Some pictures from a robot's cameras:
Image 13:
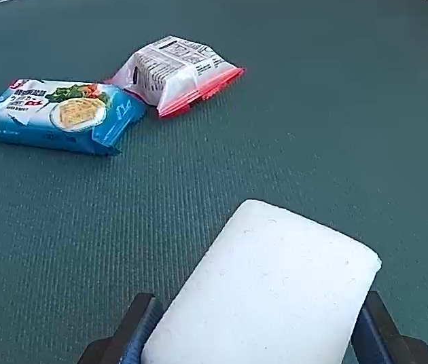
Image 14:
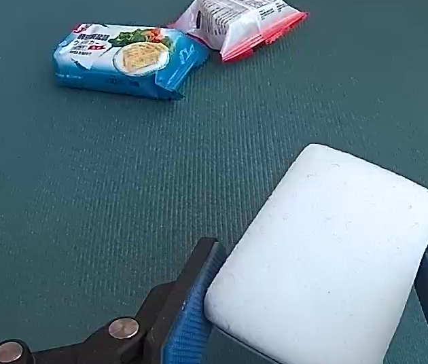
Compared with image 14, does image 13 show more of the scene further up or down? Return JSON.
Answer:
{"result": "up"}
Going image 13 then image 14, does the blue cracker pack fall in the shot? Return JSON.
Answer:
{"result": "no"}
